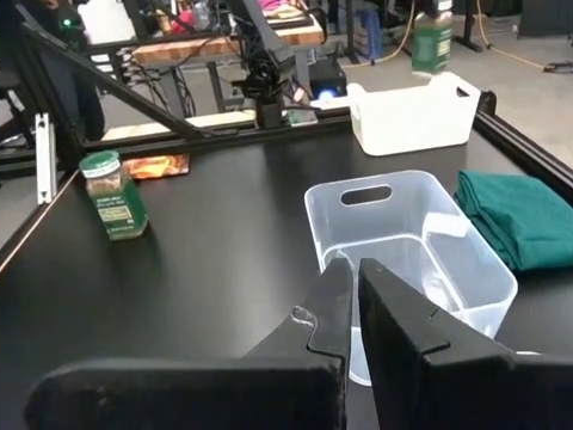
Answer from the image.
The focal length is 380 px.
Q: how far to the white bin near (406, 228) from the fingertips
A: About 15 inches straight-line.
